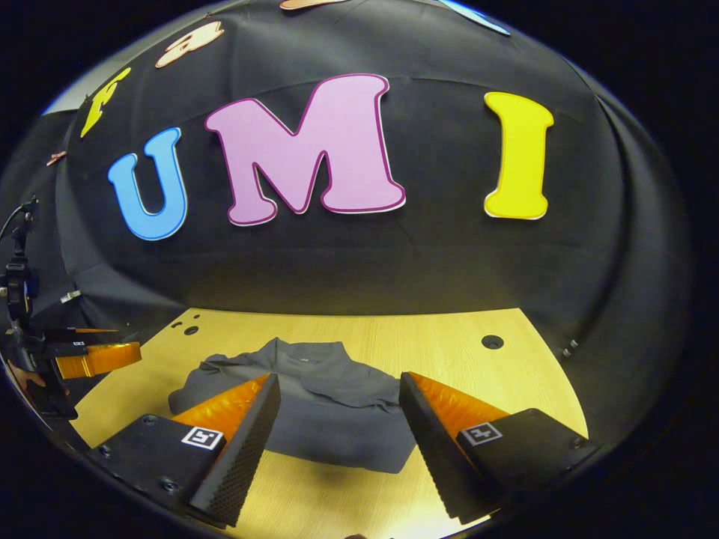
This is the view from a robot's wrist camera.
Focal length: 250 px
Find the distance between point (254, 175) and the camera. Measure in centimetres.
38.8
For the garment near (320, 419) and point (413, 255), whose distance to the camera is larger?
point (413, 255)
Any idea how far point (392, 289) is from the garment near (320, 419)? Measure in centimetres.
35.7
When you look at this photo, can you tell me which of the two, point (305, 239) or point (392, 289), is positioned farther away from the camera that took it?
point (392, 289)
